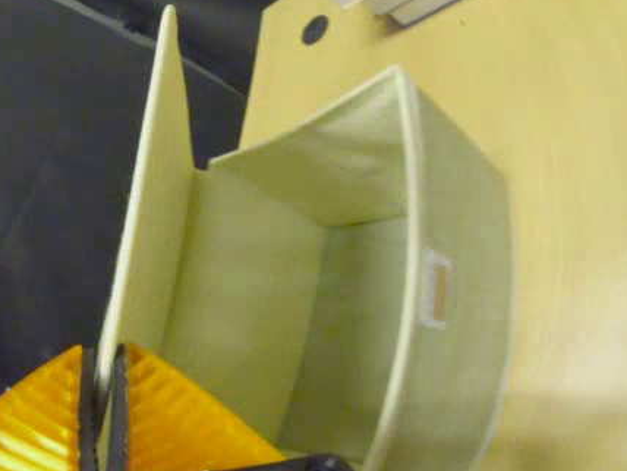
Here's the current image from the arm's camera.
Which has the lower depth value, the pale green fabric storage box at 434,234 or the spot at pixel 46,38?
pale green fabric storage box at 434,234
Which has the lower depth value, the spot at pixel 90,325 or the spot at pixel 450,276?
spot at pixel 450,276
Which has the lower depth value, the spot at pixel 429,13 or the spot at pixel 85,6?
spot at pixel 429,13
